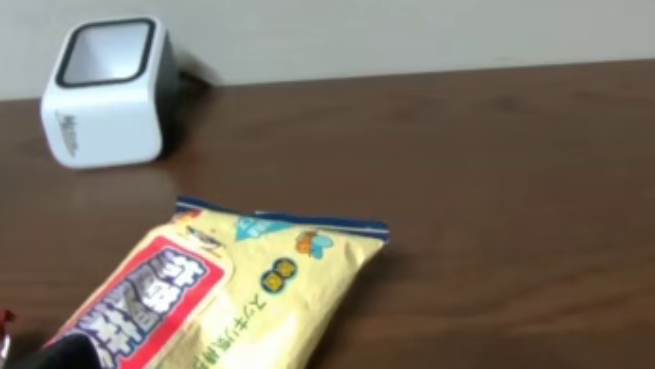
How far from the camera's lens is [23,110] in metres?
0.64

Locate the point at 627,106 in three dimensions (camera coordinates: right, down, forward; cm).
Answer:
(25.3, -6.5, 48.9)

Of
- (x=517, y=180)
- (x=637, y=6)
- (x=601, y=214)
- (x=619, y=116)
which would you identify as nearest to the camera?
(x=601, y=214)

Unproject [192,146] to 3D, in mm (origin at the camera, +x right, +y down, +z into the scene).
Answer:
(-111, -32, 532)

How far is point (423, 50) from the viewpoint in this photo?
22.95 inches

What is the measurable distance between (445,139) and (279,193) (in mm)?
140

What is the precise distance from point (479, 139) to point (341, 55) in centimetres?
18.3

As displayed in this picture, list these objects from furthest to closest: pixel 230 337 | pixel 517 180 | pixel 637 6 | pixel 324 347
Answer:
pixel 637 6
pixel 517 180
pixel 324 347
pixel 230 337

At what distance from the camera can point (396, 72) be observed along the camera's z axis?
600 millimetres

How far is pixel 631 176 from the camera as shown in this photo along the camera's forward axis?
407 millimetres

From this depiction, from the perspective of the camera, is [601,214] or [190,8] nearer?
[601,214]

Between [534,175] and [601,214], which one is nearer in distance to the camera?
[601,214]

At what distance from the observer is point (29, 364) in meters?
0.09

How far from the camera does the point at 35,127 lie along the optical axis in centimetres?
60.7

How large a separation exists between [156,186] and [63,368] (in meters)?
0.41

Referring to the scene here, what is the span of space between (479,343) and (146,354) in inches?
6.20

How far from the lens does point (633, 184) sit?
0.40 meters

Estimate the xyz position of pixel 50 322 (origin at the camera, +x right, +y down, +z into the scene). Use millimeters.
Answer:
(-157, 79, 373)

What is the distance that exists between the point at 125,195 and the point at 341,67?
0.784ft

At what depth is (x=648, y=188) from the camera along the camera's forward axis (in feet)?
1.29

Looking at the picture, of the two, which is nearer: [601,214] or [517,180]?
[601,214]

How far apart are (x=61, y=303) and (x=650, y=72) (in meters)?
0.51

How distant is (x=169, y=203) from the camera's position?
1.516ft
